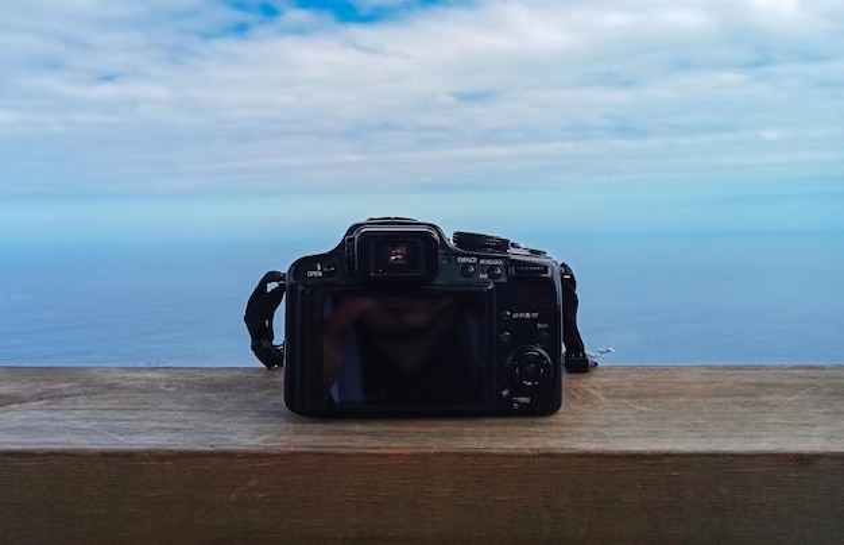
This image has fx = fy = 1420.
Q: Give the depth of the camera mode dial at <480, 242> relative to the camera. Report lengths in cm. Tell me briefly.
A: The distance between the lens and the camera mode dial at <480, 242> is 62.7 cm.
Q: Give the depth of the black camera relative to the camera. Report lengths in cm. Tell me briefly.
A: The distance between the lens and the black camera is 61.0 cm.
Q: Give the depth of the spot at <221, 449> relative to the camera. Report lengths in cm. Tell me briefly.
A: The distance between the lens and the spot at <221, 449> is 57.0 cm.
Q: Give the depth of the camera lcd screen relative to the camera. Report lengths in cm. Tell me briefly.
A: The distance between the lens and the camera lcd screen is 61.0 cm.
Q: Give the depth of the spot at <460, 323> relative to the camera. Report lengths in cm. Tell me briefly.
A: The distance between the lens and the spot at <460, 323> is 61.2 cm.
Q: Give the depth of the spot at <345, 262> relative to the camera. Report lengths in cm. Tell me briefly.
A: The distance between the lens and the spot at <345, 262> is 60.9 cm.
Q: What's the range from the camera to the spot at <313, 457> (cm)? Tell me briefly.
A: Looking through the camera, the spot at <313, 457> is about 56.8 cm away.
